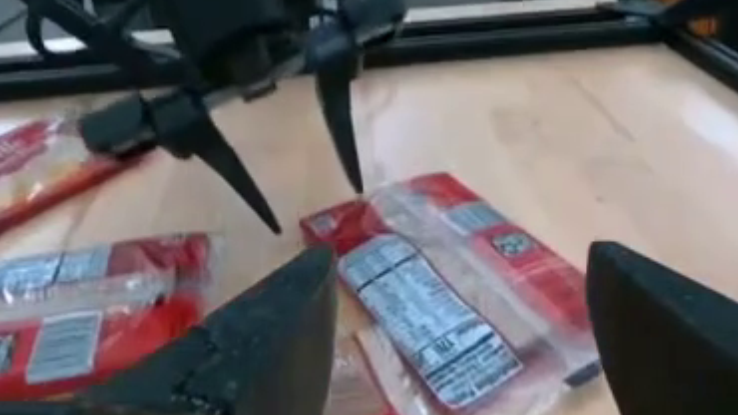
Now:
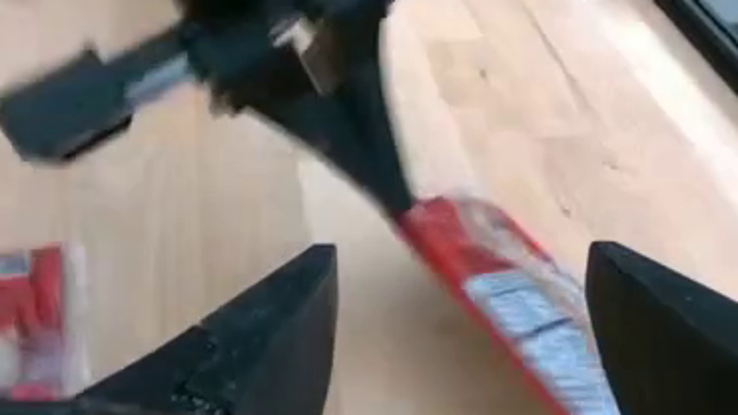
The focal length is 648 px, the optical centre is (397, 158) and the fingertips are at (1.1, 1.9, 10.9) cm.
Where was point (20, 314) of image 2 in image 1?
[177, 262]
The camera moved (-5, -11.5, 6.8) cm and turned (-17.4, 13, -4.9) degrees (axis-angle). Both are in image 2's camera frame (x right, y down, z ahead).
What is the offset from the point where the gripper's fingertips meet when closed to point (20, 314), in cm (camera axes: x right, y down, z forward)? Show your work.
Match in image 1: (177, 262)
Lens distortion: small
Without the rotation = (177, 262) rotated by (17.4, -13, 4.9) degrees = (-6, 35)
Parallax in y = 35 - 314 = -279 px
Pixels from centre = 35 - 158 = -123 px
Depth = (focal length * move down - pixels from centre * move ahead) / parallax = (648 * (-11.5) - (-123) * 6.8) / (-279) = (-7452 - (-836.4)) / (-279) = -6615.6 / (-279) = 23.7 cm
Right of the camera = (x - centre x) * depth / focal length = (20 - 397) * 23.7 / 648 = -13.8 cm
Down from the camera = (y - centre y) * depth / focal length = (314 - 158) * 23.7 / 648 = 5.7 cm
Offset = (right, down, depth) - fingertips = (-13.8, 5.7, 23.7) - (1.1, 1.9, 10.9) = (-14.9, 3.8, 12.8) cm
Between the fingers? no
